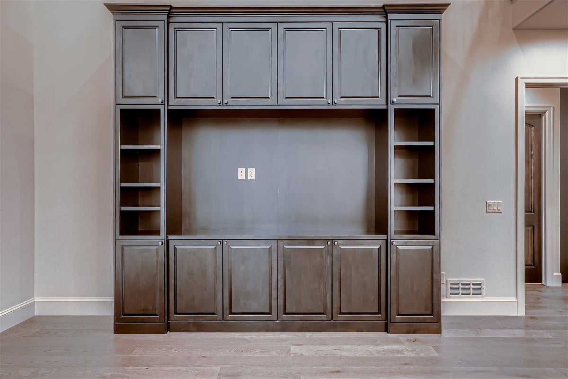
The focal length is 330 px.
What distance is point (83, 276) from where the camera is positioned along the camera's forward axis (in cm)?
326

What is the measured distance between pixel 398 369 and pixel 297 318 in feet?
2.94

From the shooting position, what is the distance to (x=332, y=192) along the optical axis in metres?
3.26

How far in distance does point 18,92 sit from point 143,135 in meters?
1.17

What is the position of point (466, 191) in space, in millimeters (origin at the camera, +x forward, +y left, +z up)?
(3238, -1800, -23)

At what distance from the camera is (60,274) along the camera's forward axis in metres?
3.25

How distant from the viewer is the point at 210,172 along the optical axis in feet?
10.7

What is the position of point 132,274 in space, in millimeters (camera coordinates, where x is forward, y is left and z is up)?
(2795, 1292, -721)

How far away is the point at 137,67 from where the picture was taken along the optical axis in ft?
9.11

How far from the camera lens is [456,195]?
3238 millimetres

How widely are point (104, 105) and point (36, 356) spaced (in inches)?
87.6

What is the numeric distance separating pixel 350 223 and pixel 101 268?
2519 mm

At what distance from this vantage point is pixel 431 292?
2787mm

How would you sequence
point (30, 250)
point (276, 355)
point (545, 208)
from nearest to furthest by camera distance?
1. point (276, 355)
2. point (30, 250)
3. point (545, 208)

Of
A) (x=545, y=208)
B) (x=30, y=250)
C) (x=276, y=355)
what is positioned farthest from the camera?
(x=545, y=208)

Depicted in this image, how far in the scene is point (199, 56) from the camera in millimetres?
2814

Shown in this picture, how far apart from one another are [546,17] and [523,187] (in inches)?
61.3

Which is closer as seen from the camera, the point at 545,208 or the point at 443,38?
the point at 443,38

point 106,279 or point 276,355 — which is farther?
point 106,279

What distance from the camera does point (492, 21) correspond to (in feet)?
10.6

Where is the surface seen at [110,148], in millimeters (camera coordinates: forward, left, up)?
(3252, 1723, 408)

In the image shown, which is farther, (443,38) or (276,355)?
(443,38)

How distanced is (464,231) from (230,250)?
2.28m
